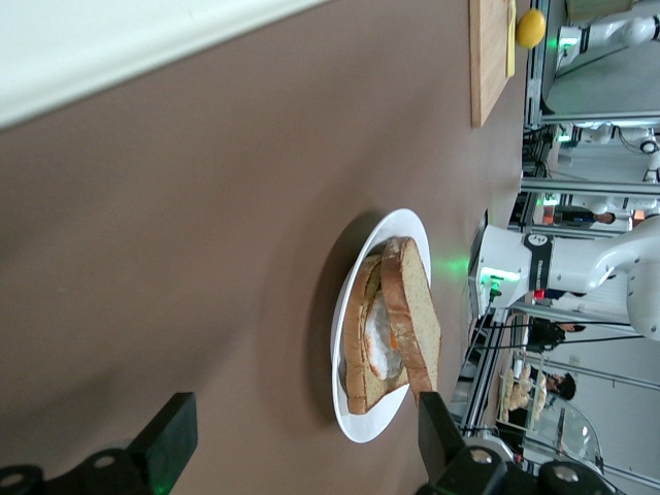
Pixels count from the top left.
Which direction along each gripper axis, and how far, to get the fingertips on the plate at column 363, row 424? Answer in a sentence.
Move 38mm to the right, 113mm down and 192mm forward.

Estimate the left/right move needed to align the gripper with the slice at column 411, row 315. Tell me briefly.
Approximately 76mm to the right.

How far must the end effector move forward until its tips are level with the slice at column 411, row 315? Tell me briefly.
Something like 170mm.

